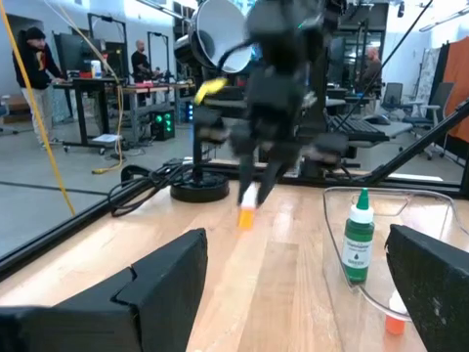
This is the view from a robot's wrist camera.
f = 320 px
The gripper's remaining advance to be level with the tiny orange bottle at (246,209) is 22.2 cm.
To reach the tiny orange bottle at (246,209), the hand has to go left.
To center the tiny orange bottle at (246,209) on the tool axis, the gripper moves 3.2 cm to the left and 9.6 cm down.
